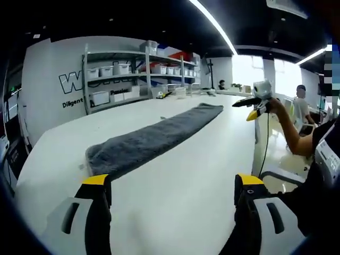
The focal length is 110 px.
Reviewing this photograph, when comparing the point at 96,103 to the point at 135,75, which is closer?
the point at 96,103

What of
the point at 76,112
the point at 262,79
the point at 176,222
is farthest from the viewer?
the point at 262,79

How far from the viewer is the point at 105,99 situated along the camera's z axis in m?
2.101

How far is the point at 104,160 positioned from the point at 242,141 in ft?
1.229

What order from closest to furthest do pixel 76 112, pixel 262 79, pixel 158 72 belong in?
pixel 76 112 < pixel 158 72 < pixel 262 79

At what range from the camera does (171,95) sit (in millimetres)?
1729

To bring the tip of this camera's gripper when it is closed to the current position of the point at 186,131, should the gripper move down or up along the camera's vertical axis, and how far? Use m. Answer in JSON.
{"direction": "up", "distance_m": 0.037}

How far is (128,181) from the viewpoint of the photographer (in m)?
0.178

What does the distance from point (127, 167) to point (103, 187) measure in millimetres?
146

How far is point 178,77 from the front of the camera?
4.251 meters

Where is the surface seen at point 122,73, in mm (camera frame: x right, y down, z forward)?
(-1066, -1165, 2051)

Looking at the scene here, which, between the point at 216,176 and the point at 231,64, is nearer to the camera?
the point at 216,176

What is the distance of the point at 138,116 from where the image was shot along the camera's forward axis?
0.613 meters

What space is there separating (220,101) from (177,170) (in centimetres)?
98.9

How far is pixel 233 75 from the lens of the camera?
4.986 metres

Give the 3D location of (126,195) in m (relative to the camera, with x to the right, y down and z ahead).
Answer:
(-0.075, 0.110, 0.149)

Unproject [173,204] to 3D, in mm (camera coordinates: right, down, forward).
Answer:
(3, 111, 135)

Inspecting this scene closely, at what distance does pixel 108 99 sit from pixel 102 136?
2215 millimetres

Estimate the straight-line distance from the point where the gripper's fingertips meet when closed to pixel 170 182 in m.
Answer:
0.070

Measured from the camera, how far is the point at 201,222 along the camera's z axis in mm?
103

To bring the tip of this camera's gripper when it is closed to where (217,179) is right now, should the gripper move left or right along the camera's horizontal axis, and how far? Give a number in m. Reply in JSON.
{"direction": "right", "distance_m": 0.082}

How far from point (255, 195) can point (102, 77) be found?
96.32 inches

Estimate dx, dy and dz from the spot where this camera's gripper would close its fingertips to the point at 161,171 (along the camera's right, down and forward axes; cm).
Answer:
(-1.8, 3.5, 8.4)

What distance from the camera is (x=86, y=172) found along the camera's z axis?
18.4cm

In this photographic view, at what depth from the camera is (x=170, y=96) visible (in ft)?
5.523

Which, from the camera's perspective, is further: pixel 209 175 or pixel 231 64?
pixel 231 64

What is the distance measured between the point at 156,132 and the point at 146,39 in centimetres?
390.0
